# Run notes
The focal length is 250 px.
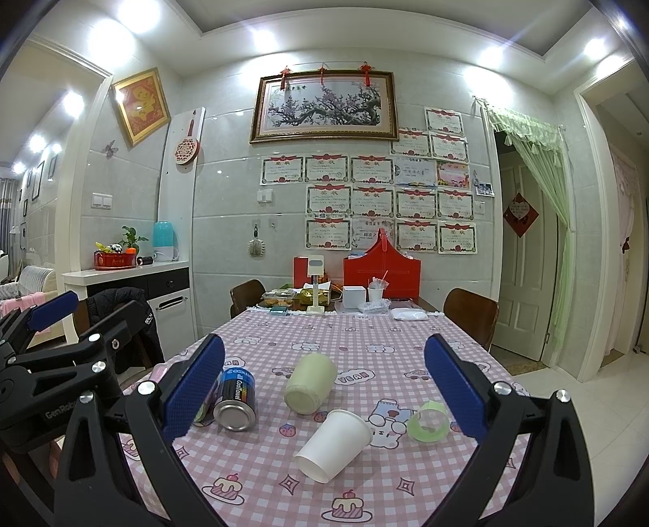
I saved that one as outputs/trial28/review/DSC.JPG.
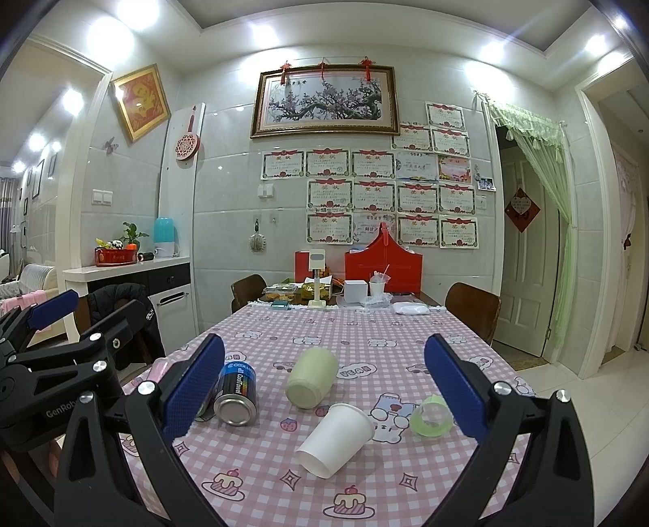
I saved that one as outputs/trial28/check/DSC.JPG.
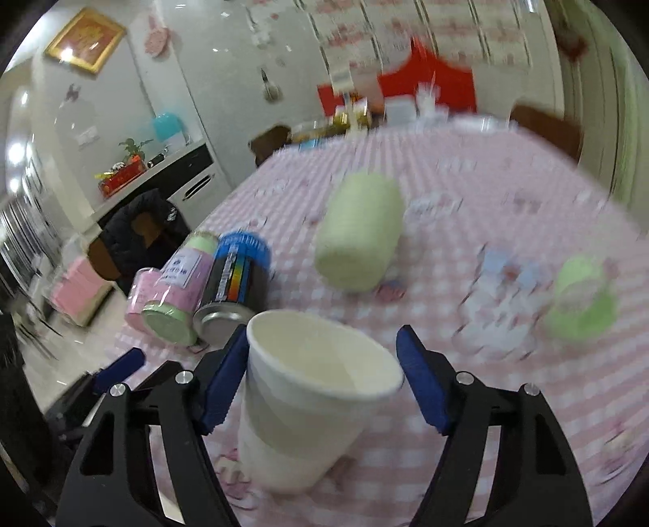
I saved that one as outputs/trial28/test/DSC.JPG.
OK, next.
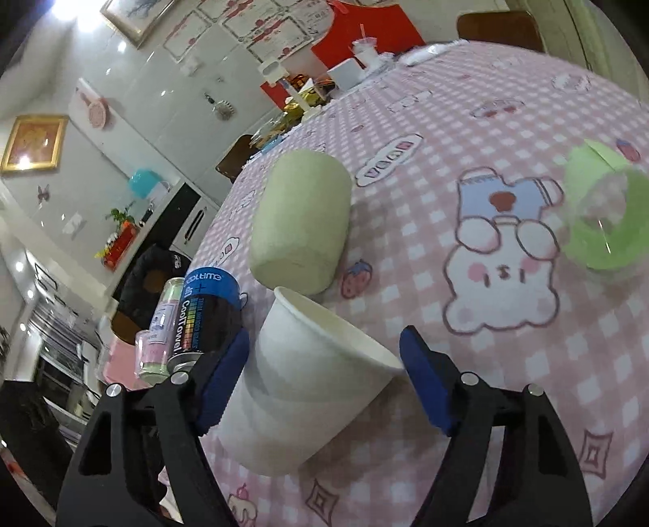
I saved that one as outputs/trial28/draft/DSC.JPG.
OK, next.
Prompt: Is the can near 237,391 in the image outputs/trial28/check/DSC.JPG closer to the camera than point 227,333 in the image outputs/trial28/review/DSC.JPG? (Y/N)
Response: Y

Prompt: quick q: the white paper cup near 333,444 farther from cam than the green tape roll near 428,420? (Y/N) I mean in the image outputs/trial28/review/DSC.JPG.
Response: N

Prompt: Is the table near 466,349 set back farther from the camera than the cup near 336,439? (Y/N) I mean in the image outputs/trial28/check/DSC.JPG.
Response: Y

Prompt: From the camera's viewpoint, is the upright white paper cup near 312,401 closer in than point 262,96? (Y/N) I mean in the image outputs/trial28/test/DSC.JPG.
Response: Y

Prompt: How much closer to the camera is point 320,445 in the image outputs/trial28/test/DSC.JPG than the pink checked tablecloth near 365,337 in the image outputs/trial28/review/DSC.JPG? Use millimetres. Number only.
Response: 671

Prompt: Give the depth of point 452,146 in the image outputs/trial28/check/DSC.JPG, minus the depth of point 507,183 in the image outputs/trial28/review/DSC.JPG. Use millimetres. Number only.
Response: -543

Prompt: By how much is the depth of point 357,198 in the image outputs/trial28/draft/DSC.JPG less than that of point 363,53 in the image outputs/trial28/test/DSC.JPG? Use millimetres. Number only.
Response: 616

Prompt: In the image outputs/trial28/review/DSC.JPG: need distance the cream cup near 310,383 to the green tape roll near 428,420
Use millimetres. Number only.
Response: 210

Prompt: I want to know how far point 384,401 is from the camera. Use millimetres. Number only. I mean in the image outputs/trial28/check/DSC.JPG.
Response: 390

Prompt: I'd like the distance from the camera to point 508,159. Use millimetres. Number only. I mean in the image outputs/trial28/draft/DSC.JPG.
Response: 149

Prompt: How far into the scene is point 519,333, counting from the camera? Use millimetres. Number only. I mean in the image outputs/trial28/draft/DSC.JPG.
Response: 92

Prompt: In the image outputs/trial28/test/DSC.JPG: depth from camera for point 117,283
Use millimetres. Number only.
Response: 732

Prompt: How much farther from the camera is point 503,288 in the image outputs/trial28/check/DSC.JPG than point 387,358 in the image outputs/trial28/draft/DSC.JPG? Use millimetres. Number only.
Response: 1925

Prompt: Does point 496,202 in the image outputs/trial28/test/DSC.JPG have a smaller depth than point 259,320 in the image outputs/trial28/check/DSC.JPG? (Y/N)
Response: Y

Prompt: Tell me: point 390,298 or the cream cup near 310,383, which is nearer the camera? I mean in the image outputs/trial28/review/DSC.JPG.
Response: cream cup near 310,383

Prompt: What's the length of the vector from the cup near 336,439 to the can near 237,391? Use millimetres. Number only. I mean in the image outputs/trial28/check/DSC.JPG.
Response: 161

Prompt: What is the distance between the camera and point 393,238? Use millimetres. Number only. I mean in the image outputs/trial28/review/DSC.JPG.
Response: 1472

